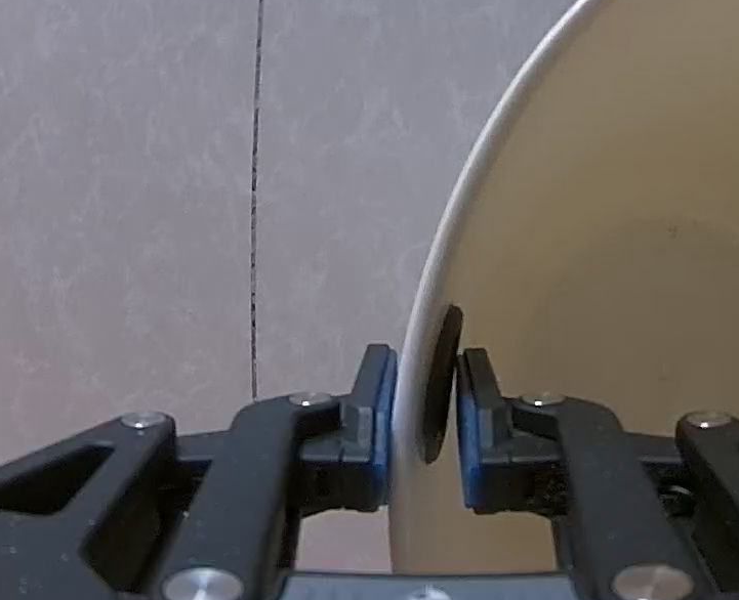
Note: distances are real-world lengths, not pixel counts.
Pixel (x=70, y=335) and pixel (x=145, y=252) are 6 centimetres apart.
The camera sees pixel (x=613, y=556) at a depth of 7 centimetres.
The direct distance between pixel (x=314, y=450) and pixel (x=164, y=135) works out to 32 centimetres.
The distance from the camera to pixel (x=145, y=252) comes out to 39 centimetres.
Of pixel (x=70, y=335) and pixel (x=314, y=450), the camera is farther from pixel (x=70, y=335).
